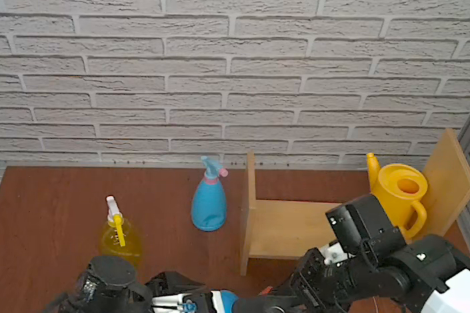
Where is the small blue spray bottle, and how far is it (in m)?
(208, 207), 1.054 m
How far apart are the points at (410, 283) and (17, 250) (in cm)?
83.5
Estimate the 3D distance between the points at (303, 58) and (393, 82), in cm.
21.9
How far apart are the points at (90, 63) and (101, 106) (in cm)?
11.7
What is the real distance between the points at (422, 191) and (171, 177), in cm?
57.9
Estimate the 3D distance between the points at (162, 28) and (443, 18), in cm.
56.3
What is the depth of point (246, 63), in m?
1.043
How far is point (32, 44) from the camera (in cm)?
101.0
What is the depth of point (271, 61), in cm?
104.2
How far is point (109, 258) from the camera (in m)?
0.562
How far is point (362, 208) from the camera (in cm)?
58.7
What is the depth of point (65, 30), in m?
0.988
